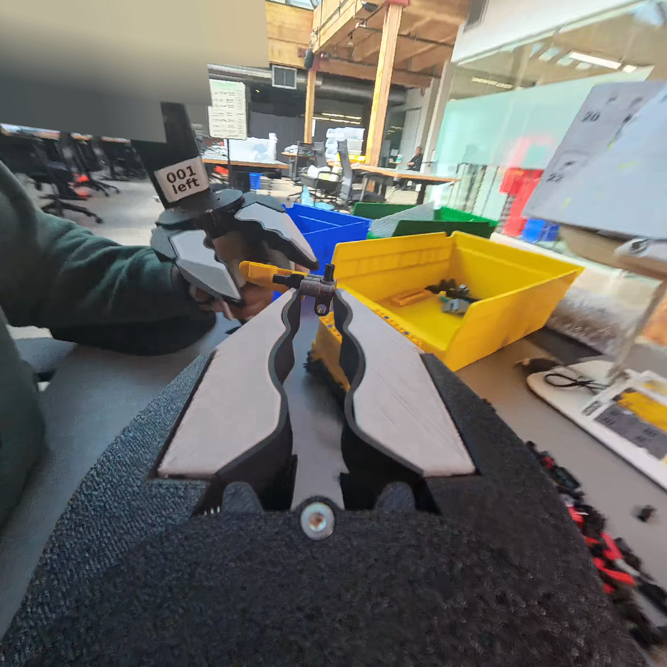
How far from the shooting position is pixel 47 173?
2833 mm

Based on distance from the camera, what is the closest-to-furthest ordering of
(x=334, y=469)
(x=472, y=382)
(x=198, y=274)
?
1. (x=198, y=274)
2. (x=334, y=469)
3. (x=472, y=382)

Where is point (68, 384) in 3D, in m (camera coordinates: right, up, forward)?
(-0.252, -0.048, 0.284)

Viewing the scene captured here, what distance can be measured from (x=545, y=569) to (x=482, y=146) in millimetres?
6103

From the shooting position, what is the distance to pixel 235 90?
73.89 inches

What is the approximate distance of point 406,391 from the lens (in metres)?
0.083

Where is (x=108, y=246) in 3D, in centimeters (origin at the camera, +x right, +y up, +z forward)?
(-25.1, 9.8, 32.9)

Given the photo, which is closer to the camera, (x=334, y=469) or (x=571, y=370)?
(x=334, y=469)

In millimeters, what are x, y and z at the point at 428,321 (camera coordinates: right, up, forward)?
(143, 19, 470)

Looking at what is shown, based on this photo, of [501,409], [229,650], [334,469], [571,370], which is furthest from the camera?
[571,370]

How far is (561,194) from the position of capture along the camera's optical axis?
314 millimetres

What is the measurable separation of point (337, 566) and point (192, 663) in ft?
0.069

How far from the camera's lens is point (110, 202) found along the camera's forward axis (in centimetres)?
397.3

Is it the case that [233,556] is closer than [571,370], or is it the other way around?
[233,556]

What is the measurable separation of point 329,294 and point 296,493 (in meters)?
0.155

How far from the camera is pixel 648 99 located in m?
0.272

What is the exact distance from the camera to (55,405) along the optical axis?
0.856ft

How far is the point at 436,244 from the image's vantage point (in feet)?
1.811

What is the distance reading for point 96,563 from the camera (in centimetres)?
5.0

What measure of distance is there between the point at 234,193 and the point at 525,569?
0.284 meters

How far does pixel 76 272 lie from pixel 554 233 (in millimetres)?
5419

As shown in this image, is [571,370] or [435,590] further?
[571,370]

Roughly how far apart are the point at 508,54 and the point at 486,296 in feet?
19.649
